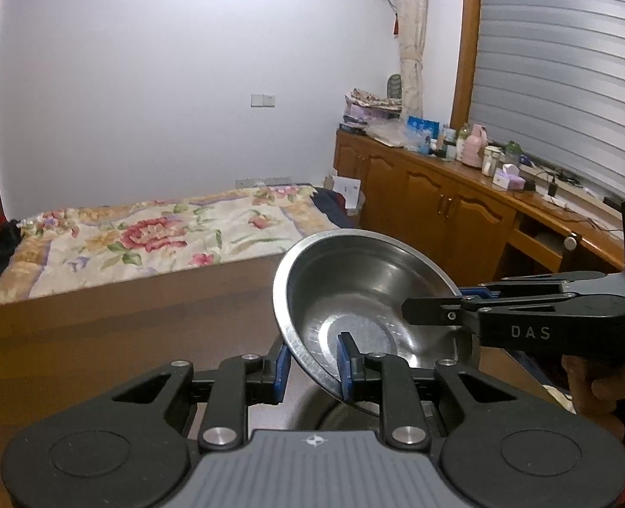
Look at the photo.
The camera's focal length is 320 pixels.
[request] Could you check which is nearer to the camera, the spot at (432, 3) or the spot at (544, 56)?
[reply] spot at (544, 56)
[request] How far would I have to move to get from the spot at (57, 246) to the spot at (475, 222) in a straight line? Answer in inches. Leave out the unit.
[reply] 65.5
[request] Tell me how far it is between the spot at (521, 398) and the spot at (544, 56). Answer in inches. Leave out the unit.
[reply] 73.9
[request] The spot at (548, 203) vs the spot at (197, 37): is the first one nearer the camera? (Y/N)
[reply] Y.
[request] What distance is the spot at (57, 246) from the camera at? Answer in inches. Leave out the unit.
[reply] 34.3
[request] I need to know which is nearer the camera, the spot at (521, 398) or the spot at (475, 222).
[reply] spot at (521, 398)
[request] What is the true 3D distance from the spot at (197, 37) to the spot at (432, 3)? Answer in inches. Leave out the unit.
[reply] 61.4
